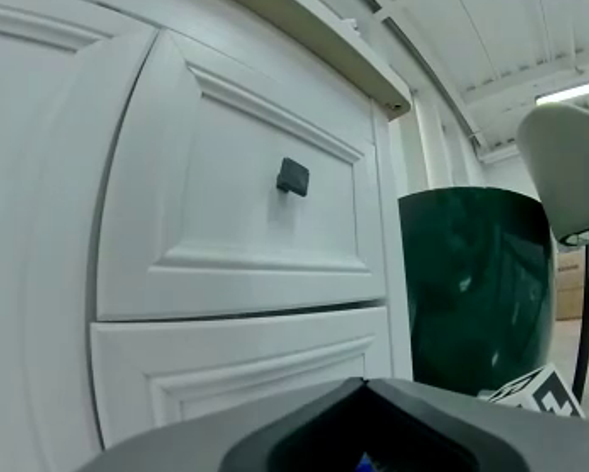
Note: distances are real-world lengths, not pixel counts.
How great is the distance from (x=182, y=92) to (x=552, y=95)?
409.7 cm

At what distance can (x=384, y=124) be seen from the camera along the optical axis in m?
0.40

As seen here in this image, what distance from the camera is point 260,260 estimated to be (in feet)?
0.69

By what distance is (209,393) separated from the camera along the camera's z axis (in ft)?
0.53

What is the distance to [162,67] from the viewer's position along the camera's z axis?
0.18 m

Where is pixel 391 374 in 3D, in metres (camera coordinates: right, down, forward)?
(0.116, 0.177, 0.280)

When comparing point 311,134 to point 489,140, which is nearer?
point 311,134

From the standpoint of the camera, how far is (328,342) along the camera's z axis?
23.0 cm

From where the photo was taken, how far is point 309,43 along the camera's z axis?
299mm

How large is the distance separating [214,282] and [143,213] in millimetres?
66

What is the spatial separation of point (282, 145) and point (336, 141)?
0.08 metres

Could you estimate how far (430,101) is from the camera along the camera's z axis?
2437 mm

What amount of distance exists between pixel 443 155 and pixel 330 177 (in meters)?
2.51

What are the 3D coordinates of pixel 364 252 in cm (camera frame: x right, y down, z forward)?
(8.3, 1.9, 29.9)

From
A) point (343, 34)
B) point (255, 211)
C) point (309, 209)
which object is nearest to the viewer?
point (255, 211)

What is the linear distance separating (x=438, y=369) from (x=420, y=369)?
52mm

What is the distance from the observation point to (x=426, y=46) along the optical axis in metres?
2.07

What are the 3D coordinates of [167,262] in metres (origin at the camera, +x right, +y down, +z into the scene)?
(-0.083, 0.016, 0.166)

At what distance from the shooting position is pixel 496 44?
1.97 m

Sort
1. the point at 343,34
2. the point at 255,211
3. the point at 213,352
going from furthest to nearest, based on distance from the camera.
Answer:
the point at 343,34 → the point at 255,211 → the point at 213,352

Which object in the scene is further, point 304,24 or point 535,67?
point 535,67

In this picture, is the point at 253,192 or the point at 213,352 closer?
the point at 213,352

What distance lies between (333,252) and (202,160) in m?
0.15
